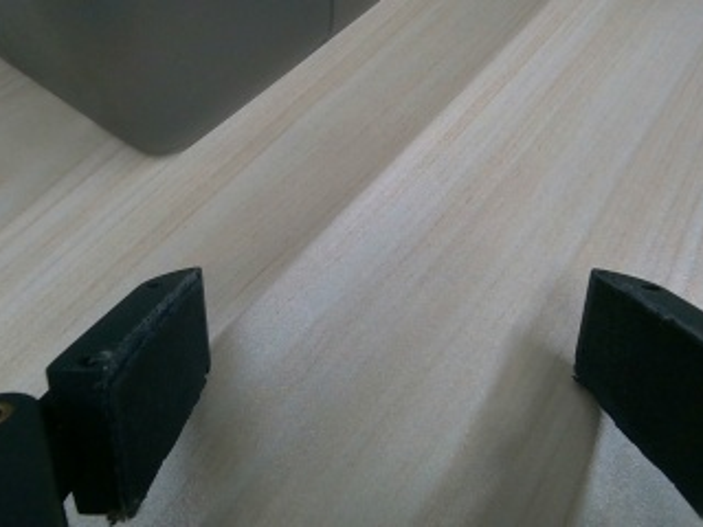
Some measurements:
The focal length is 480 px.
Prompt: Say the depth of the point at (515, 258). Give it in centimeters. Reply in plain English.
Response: The depth of the point at (515, 258) is 11.8 centimeters.

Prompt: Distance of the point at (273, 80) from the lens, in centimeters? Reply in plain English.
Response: The distance from the camera to the point at (273, 80) is 14.4 centimeters.

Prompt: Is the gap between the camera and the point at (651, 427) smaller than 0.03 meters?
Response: no

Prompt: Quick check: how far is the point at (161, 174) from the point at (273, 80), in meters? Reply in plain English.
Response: The distance separating the point at (161, 174) and the point at (273, 80) is roughly 0.045 meters.

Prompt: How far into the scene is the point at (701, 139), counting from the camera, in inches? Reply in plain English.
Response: From where the picture was taken, the point at (701, 139) is about 5.4 inches away.

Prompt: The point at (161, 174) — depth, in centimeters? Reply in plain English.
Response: The point at (161, 174) lies at roughly 12.9 centimeters from the camera.

